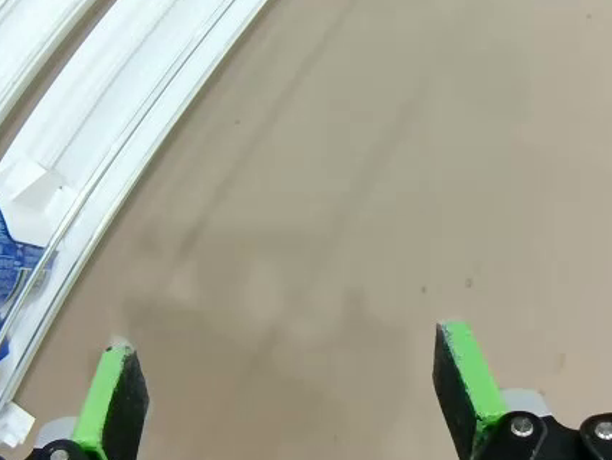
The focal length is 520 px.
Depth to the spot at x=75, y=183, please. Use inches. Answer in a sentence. Along the camera's viewing axis, the spot at x=75, y=183 is 9 in out.
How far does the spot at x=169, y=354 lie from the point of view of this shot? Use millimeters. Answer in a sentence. Looking through the camera, the spot at x=169, y=354 is about 242 mm away.
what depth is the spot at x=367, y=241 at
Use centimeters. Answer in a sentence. The spot at x=367, y=241 lies at roughly 26 cm from the camera.
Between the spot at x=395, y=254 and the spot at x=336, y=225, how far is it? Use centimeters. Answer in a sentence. Measured in 3D, the distance from the spot at x=336, y=225 to the spot at x=395, y=254 is 3 cm.
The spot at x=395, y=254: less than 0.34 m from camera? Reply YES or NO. YES
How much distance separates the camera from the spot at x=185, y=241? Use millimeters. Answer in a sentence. The camera is separated from the spot at x=185, y=241 by 248 mm.
